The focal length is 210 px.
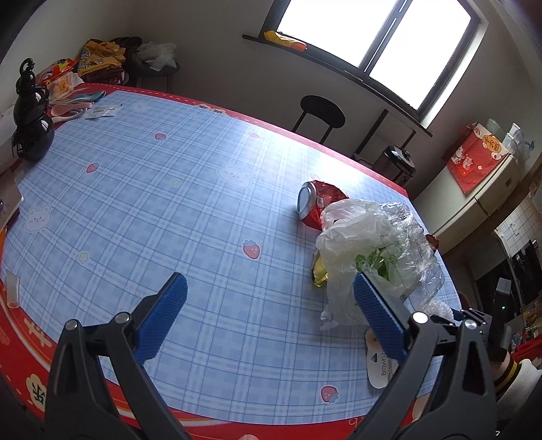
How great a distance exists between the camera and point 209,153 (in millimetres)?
384

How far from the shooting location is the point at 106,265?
19.4 cm

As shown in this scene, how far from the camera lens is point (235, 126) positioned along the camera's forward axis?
0.48 metres

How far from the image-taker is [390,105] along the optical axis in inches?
44.56

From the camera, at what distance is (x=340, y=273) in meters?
0.24

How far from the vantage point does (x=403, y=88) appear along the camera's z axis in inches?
45.03

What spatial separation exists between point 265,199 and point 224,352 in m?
0.25

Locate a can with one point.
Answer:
(310, 202)

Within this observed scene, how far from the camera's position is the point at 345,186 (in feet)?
1.59

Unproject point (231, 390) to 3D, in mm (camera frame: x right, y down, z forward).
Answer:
(-43, 186, 164)

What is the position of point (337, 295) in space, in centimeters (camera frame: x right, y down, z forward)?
(8.3, 9.9, 24.0)

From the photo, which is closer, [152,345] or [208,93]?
[152,345]

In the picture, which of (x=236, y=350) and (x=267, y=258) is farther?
(x=267, y=258)

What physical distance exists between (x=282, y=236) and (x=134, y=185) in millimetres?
251

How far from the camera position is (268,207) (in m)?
0.35

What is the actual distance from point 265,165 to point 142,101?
1.336 feet

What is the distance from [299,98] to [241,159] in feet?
3.29

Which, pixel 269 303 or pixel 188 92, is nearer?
pixel 269 303
